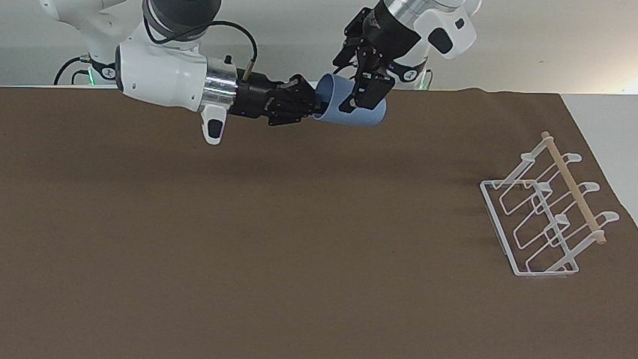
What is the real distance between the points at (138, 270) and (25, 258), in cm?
23.4
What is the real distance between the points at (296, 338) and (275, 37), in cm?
132.2
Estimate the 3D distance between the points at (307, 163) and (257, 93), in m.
0.418
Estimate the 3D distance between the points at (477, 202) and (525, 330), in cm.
28.8
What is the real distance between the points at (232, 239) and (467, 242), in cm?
50.1
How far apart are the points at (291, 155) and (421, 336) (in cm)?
48.7
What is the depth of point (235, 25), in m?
1.819
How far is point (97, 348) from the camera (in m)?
0.847
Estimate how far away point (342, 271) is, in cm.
94.4
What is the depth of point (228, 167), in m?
1.094
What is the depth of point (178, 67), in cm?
67.4
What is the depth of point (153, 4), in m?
0.632
